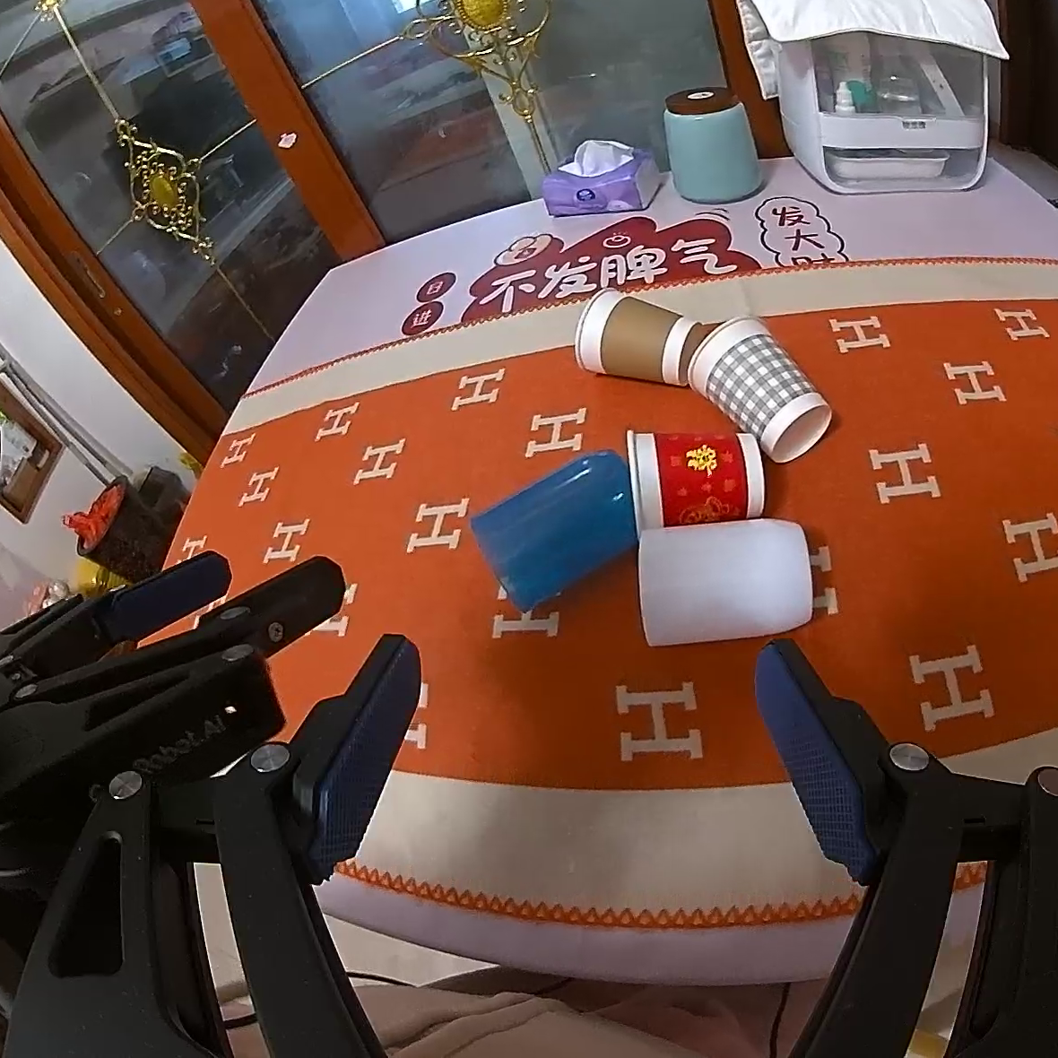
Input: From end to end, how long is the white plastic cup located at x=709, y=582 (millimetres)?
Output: In the real world, the longest dimension of the white plastic cup located at x=709, y=582 is about 92 mm.
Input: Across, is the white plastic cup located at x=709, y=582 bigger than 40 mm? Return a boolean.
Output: True
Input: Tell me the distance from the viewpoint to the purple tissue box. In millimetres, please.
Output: The z-distance from the camera to the purple tissue box is 614 mm.
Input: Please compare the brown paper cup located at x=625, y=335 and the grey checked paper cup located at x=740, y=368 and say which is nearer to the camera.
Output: Of the grey checked paper cup located at x=740, y=368 and the brown paper cup located at x=625, y=335, the one nearer the lens is the grey checked paper cup.
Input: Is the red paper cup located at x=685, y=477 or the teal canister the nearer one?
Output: Between the teal canister and the red paper cup located at x=685, y=477, the nearer to the camera turns out to be the red paper cup.
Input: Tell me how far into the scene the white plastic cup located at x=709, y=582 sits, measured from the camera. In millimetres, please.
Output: The camera is separated from the white plastic cup located at x=709, y=582 by 282 mm.
